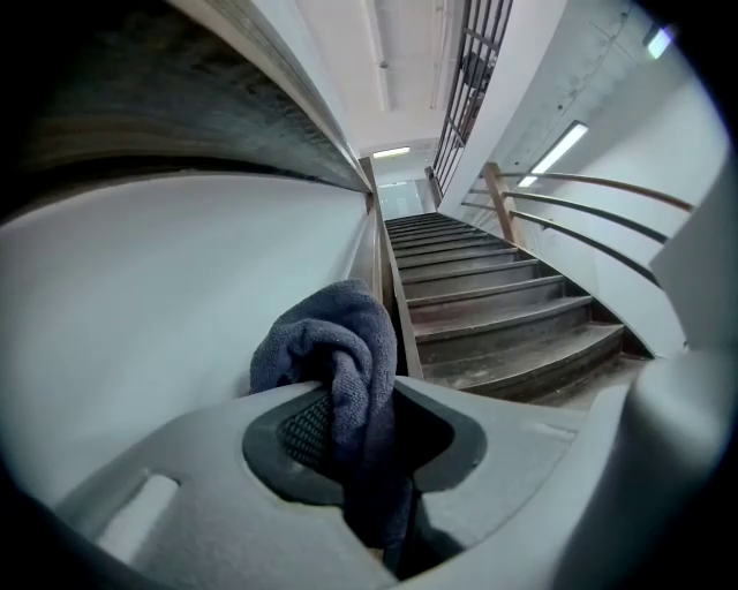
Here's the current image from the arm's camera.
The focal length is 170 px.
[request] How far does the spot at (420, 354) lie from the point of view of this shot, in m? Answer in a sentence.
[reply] The z-distance from the camera to the spot at (420, 354) is 0.773 m.
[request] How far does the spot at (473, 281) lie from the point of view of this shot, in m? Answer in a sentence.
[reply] The z-distance from the camera to the spot at (473, 281) is 1.139 m.
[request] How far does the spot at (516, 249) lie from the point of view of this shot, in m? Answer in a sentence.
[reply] The z-distance from the camera to the spot at (516, 249) is 1.290 m.
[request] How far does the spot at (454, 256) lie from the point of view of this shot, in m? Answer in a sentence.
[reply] The z-distance from the camera to the spot at (454, 256) is 1.441 m.
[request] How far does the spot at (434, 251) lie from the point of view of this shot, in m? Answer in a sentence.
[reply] The z-distance from the camera to the spot at (434, 251) is 1.686 m.
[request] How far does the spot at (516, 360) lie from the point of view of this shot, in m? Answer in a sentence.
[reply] The z-distance from the camera to the spot at (516, 360) is 0.608 m.
